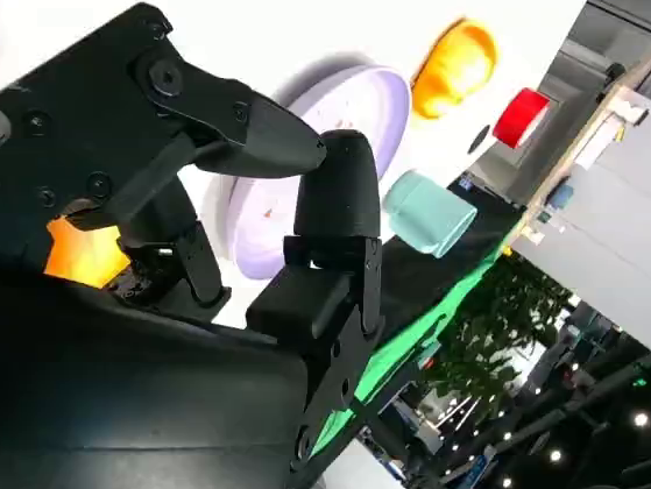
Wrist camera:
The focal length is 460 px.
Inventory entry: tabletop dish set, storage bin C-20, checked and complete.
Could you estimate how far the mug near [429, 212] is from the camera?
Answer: about 56 cm
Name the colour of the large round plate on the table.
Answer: Light purple
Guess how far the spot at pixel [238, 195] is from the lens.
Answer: about 30 cm
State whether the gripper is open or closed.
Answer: The gripper looks closed, with its fingertips together.
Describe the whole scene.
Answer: A black robotic gripper reaches over a white table holding a light purple plate, a pale teal cup, a yellow object and a red roll-shaped item. The view is tilted, and beyond the table there are a green strip of material, some leafy plants and a dark area with bright lights.
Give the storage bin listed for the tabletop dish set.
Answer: The tabletop dish set is listed in storage bin C-20.
